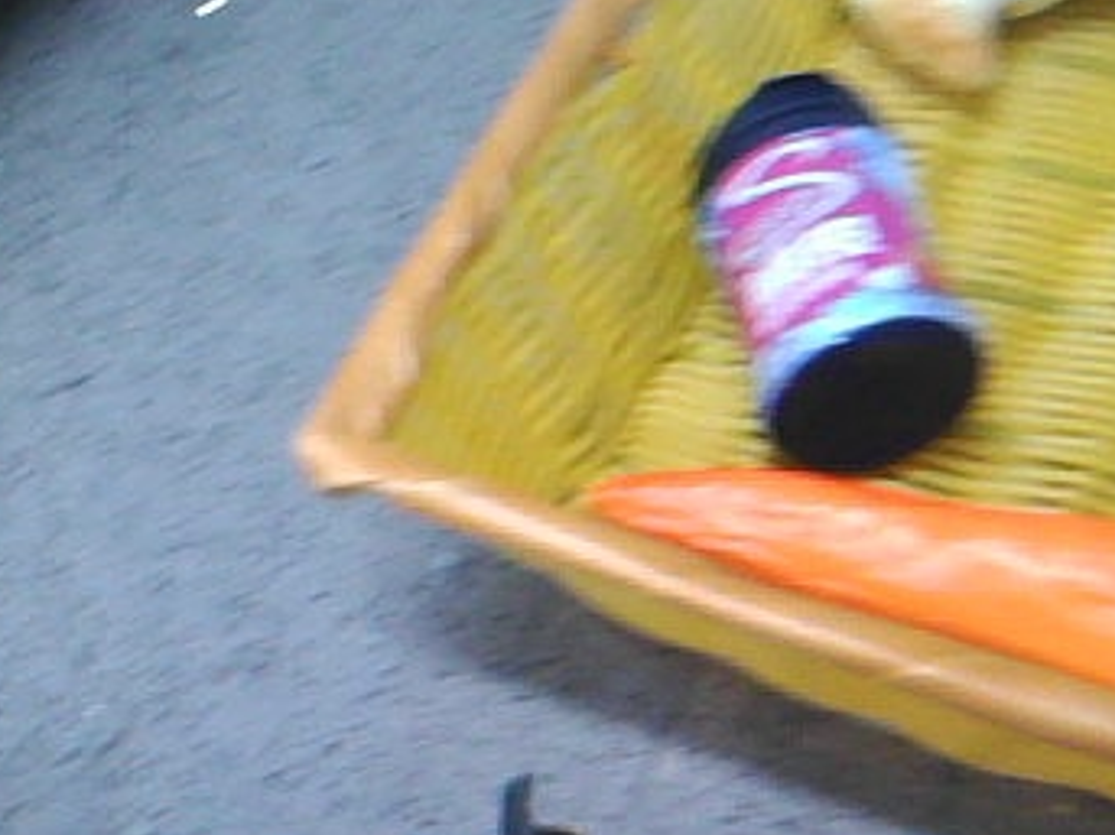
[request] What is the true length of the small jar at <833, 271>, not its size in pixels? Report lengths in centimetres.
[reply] 9.0 centimetres.
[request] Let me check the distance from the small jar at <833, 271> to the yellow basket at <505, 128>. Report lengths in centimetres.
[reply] 7.5 centimetres.
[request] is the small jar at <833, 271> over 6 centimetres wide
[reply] No.
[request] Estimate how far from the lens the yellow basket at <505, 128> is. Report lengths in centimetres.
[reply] 34.1 centimetres.
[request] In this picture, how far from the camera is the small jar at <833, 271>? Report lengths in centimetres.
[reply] 32.8 centimetres.
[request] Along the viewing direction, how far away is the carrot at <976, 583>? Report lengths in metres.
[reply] 0.298 metres.
